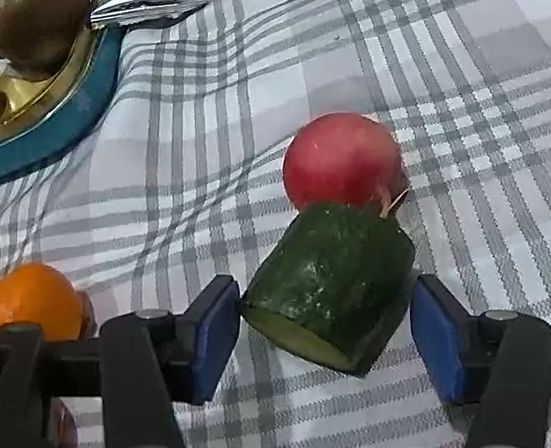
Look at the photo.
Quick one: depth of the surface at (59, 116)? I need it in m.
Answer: 0.280
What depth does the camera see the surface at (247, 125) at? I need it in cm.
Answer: 25.0
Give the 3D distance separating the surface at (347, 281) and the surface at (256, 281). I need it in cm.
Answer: 2.6
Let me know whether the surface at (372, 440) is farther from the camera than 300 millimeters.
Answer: no
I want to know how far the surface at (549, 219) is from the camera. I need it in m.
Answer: 0.169
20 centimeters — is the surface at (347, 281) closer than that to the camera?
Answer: yes
